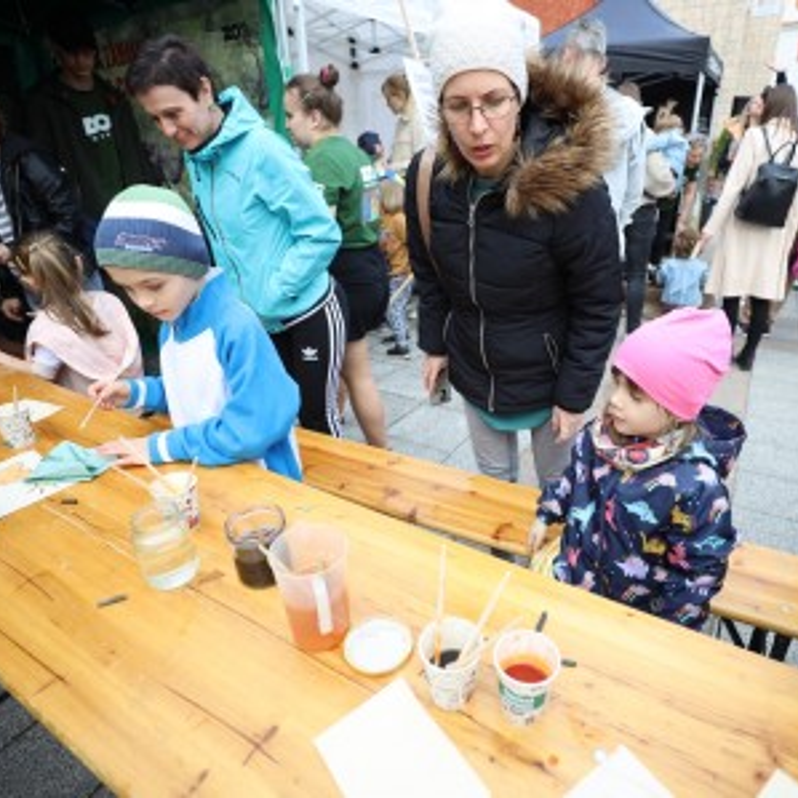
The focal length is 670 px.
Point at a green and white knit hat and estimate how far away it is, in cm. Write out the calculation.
Position in the image: (150, 233)
Opposite edges: (102, 220), (209, 254)
Size in the image = √((209 - 102)² + (254 - 220)²) = 112 px
Actual size ≈ 19.0 cm
Depth = focal length · actual size / size in the image = 670 · 19.0 / 112 = 113.7 cm
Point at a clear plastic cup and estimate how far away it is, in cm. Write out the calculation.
Position in the image: (313, 583)
Opposite edges: (305, 524), (321, 649)
Size in the image = √((321 - 305)² + (649 - 524)²) = 126 px
Actual size ≈ 16.0 cm
Depth = focal length · actual size / size in the image = 670 · 16.0 / 126 = 85.1 cm
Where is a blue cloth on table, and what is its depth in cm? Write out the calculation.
Position in the image: (68, 465)
Opposite edges: (25, 479), (108, 460)
Size in the image = √((108 - 25)² + (479 - 460)²) = 85 px
Actual size ≈ 15.5 cm
Depth = focal length · actual size / size in the image = 670 · 15.5 / 85 = 122.2 cm
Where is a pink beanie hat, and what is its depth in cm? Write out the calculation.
Position in the image: (679, 358)
Opposite edges: (636, 382), (729, 326)
Size in the image = √((729 - 636)² + (382 - 326)²) = 109 px
Actual size ≈ 16.2 cm
Depth = focal length · actual size / size in the image = 670 · 16.2 / 109 = 99.6 cm
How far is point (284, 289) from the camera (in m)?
1.667
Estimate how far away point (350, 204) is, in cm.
227.7
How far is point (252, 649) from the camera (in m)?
0.868
